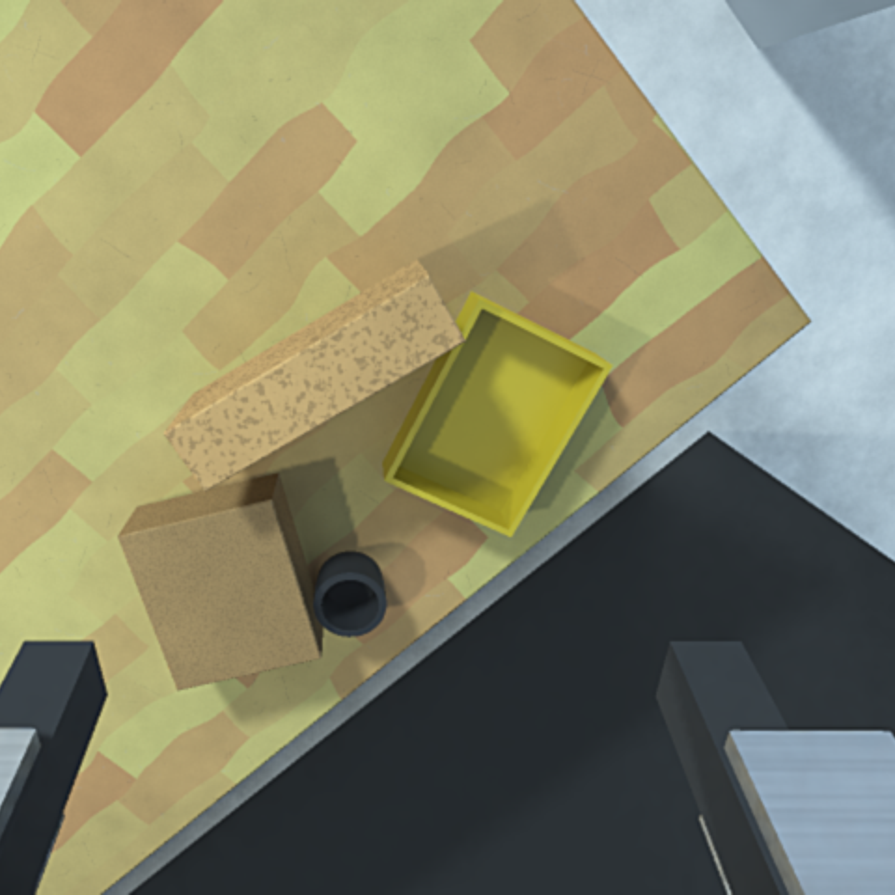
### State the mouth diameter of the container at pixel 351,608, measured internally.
~3 cm

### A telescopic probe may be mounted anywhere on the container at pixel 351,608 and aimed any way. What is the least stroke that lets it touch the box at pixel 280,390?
~8 cm

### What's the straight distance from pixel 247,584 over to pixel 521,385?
~17 cm

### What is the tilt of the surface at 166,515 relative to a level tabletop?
~89 deg

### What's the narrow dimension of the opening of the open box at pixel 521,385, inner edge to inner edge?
~7 cm

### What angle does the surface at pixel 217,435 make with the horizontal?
~0 deg

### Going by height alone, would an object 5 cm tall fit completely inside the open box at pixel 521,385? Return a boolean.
False

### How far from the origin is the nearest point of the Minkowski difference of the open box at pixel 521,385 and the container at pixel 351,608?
~5 cm

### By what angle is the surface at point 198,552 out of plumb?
~90 deg

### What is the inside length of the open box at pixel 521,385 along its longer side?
~9 cm

